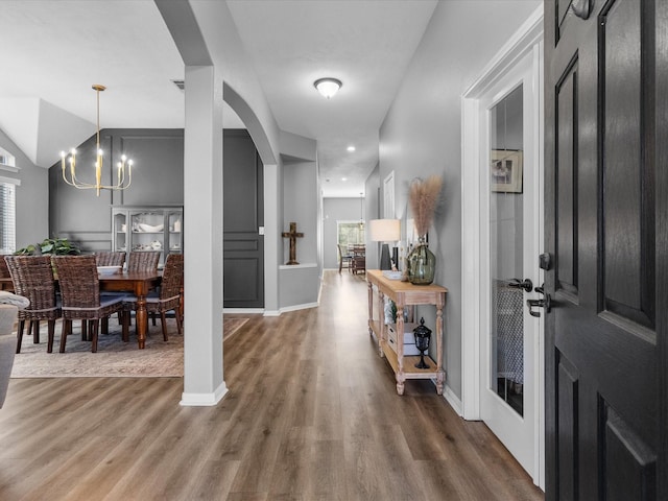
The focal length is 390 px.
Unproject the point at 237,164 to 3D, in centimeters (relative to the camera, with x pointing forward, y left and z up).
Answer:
(613, 154, 137)

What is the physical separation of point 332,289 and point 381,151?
4.17 metres

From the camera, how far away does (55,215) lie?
6102 mm

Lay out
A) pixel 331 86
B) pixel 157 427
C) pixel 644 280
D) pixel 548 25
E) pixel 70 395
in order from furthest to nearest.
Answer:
pixel 331 86, pixel 70 395, pixel 157 427, pixel 548 25, pixel 644 280

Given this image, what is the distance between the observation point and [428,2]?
2834 millimetres

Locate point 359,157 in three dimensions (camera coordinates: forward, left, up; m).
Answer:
(7.96, -0.53, 1.93)

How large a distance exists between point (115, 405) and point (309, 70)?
3441mm

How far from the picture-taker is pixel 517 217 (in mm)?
1919

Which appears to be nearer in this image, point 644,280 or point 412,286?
point 644,280

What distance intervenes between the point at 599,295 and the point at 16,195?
711 centimetres

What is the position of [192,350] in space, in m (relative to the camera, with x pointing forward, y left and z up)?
(2.56, 0.94, -0.66)

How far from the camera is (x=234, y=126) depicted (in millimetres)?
6020

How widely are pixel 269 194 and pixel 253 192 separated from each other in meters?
0.39

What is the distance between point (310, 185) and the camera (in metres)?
6.77

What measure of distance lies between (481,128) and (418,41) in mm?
1550

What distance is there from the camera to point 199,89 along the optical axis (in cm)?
258

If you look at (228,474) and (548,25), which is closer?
(548,25)

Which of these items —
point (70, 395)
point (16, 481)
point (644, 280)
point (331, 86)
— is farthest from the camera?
point (331, 86)

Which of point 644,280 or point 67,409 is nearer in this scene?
point 644,280

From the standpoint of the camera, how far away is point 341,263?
14.2 metres

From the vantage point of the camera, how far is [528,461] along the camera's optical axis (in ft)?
5.73

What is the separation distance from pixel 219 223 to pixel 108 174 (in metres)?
4.41

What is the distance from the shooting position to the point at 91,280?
367cm
